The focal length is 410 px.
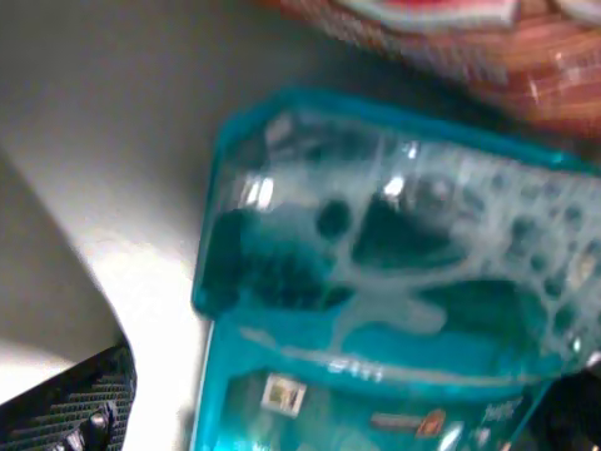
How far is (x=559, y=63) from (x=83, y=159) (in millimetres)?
90

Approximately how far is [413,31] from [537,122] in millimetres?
33

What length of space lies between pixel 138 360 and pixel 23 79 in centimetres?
6.8

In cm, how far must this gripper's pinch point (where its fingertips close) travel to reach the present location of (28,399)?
5.6

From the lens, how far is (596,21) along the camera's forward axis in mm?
60

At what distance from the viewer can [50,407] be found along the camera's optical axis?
72 millimetres

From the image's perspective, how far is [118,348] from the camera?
0.309 feet

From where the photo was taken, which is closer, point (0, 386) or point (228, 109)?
point (228, 109)

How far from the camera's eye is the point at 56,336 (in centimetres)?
10.0

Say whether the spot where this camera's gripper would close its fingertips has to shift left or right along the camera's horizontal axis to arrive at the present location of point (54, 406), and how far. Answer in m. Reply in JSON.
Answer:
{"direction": "left", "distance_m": 0.048}

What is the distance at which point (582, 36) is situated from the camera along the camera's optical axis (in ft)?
0.203

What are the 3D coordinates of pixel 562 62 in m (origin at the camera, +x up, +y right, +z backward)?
(0.027, 0.044, -0.065)

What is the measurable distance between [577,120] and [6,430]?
0.109 meters

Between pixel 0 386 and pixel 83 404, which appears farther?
pixel 0 386

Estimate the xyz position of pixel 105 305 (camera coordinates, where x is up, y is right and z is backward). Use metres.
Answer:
(-0.019, -0.046, -0.098)

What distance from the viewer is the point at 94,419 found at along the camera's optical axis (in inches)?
3.35

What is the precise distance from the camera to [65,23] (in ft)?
0.246

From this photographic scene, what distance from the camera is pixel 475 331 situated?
0.079 meters

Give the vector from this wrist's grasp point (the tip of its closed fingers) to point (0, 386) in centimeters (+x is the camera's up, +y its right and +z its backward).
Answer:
(-0.6, -7.9, -0.9)

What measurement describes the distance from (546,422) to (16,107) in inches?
4.81

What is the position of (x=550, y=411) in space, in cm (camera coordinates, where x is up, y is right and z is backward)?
(-3.8, 5.1, -7.9)

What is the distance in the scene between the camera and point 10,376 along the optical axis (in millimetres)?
104

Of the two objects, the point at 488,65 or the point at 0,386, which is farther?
the point at 0,386
